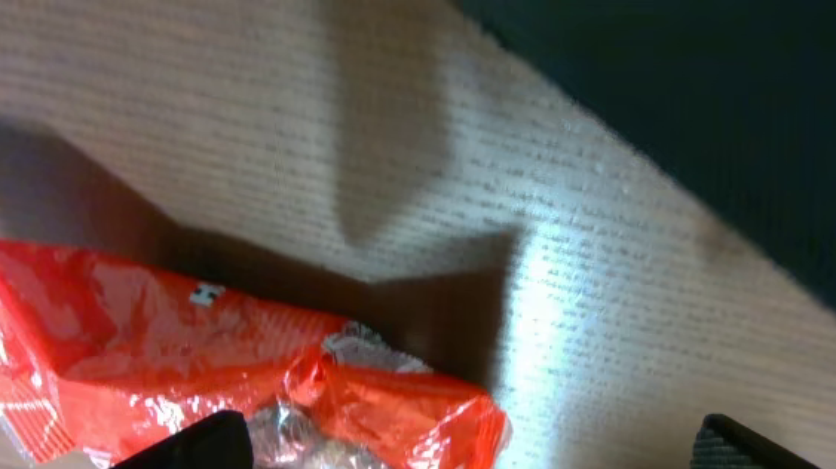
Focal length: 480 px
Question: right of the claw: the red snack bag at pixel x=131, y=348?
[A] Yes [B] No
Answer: B

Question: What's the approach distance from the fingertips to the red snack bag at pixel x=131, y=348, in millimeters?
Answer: 20 mm

